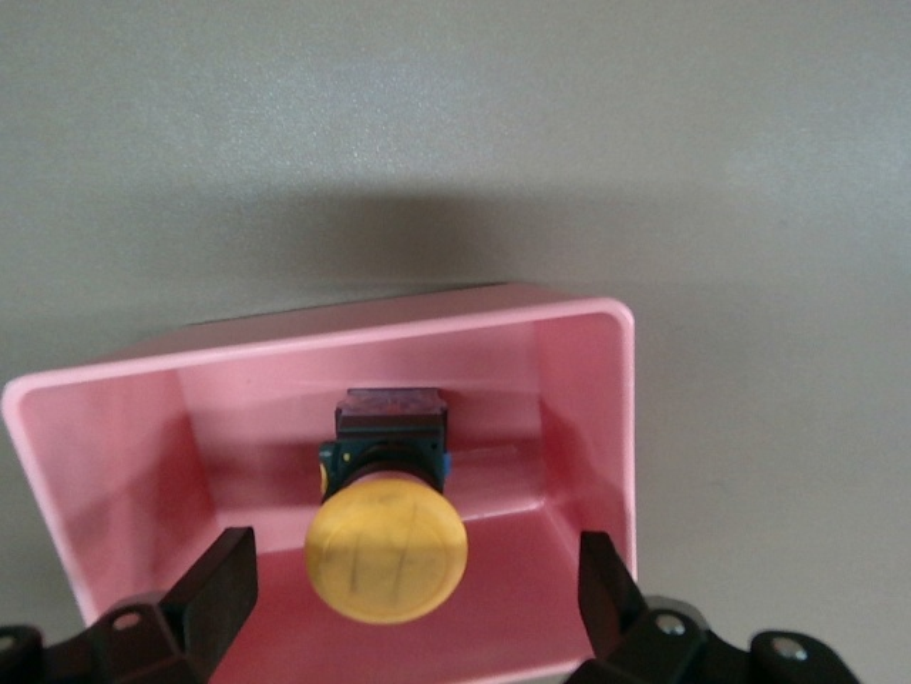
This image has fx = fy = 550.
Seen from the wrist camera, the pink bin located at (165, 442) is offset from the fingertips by 8 cm left.
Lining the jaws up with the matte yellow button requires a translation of 1 cm left and 2 cm up.
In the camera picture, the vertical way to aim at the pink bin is up.
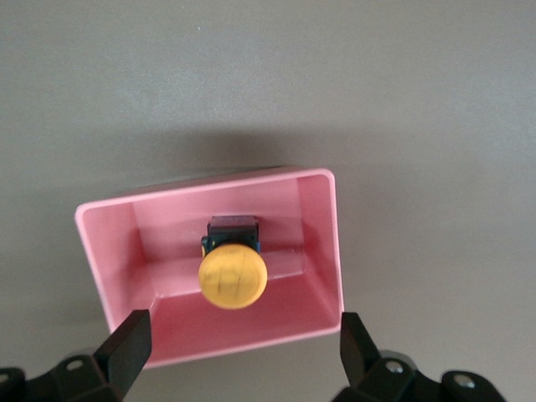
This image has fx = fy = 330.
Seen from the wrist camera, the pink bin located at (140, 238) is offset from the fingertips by 9 cm left.
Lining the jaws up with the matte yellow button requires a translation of 1 cm left and 2 cm up.
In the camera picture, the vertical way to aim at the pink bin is up.
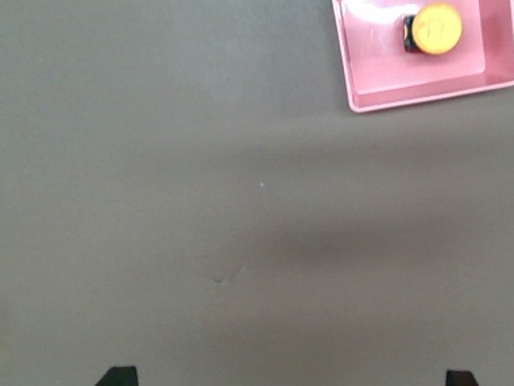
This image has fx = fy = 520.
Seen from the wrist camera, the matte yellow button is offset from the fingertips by 10 cm right.
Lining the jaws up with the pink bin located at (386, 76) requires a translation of 7 cm right and 13 cm up.
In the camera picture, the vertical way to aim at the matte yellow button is up.
